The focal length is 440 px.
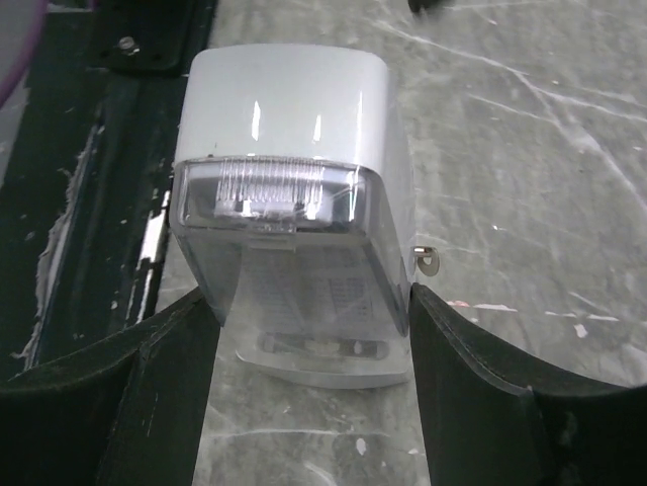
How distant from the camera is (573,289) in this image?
0.256 m

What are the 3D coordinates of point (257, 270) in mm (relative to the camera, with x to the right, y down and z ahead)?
(-14, 6, 92)

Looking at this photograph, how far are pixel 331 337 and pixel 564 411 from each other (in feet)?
0.286

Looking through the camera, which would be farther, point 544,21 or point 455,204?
point 544,21

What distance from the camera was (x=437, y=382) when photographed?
10.7 cm

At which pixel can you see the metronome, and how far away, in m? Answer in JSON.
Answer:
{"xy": [289, 111], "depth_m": 0.077}

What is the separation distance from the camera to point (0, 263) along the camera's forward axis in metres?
0.285

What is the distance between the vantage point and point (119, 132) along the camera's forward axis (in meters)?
0.305

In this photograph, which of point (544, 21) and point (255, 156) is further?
point (544, 21)

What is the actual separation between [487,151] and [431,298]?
0.186 metres

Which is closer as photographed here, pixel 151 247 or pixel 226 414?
pixel 226 414

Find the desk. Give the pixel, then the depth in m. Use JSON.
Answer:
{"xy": [552, 152], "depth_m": 0.278}

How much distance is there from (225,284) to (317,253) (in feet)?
0.092

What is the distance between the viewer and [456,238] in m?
0.269

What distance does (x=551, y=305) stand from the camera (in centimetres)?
25.5

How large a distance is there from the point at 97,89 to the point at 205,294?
27.3 centimetres

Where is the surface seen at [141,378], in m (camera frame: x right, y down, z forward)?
(-0.036, 0.026, 0.086)

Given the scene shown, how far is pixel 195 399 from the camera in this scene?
11.9 cm

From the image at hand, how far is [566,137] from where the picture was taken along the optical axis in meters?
0.280
